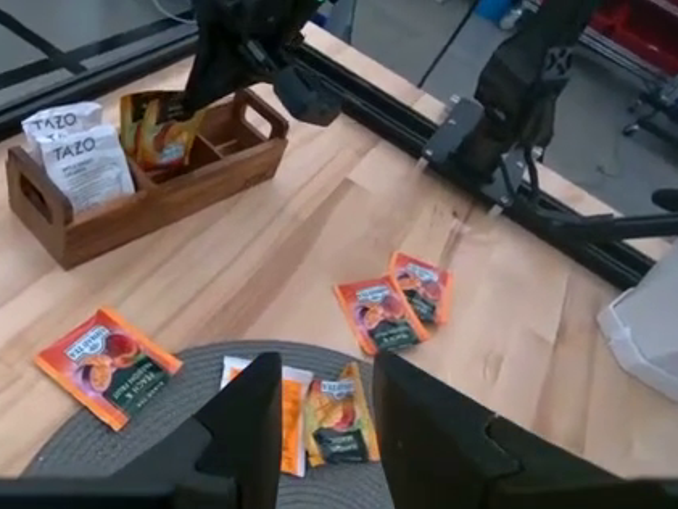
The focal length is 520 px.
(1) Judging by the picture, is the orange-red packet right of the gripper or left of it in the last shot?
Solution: left
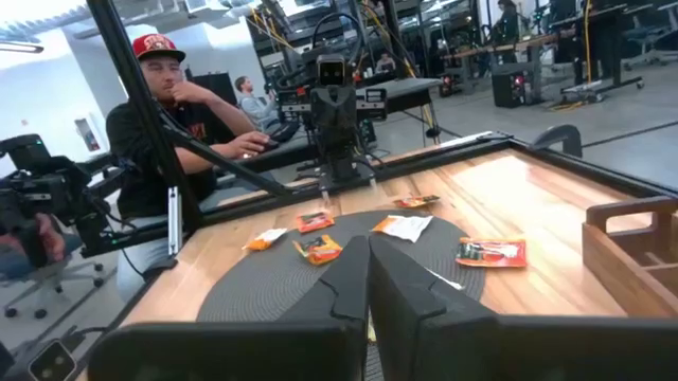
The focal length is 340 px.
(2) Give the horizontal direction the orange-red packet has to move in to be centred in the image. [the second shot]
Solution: left
